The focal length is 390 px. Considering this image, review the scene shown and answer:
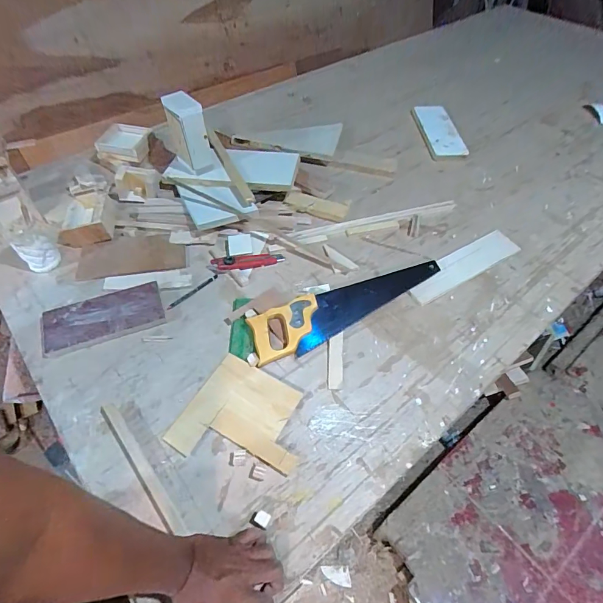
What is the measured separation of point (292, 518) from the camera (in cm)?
55.2

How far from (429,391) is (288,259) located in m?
0.39

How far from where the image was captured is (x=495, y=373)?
27.45 inches

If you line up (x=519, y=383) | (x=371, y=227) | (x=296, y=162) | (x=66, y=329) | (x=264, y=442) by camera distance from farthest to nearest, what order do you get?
(x=519, y=383) → (x=296, y=162) → (x=371, y=227) → (x=66, y=329) → (x=264, y=442)

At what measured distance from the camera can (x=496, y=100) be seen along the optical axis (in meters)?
1.34

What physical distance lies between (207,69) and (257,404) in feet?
6.17

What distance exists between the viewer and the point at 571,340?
1.51 meters

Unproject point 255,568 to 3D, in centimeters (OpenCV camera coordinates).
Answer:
(-5.6, 32.6, 47.6)

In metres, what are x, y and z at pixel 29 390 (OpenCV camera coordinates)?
(-0.536, 0.176, 0.768)

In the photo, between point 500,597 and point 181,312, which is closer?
point 181,312

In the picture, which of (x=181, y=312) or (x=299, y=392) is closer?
(x=299, y=392)

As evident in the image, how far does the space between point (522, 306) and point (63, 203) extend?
3.568 feet

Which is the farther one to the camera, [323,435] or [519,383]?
[519,383]

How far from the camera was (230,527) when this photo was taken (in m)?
0.54

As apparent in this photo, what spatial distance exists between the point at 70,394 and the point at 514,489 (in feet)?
3.88

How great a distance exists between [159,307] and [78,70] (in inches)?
48.65

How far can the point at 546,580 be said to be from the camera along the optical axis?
991mm

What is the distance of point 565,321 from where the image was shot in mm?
1573

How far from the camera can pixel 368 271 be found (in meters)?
0.83

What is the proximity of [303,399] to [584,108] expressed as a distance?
1.40 m

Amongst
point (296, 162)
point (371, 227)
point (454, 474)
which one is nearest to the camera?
point (371, 227)

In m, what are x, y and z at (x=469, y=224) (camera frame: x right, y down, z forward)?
(0.397, -0.182, 0.918)

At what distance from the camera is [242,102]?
1334 mm
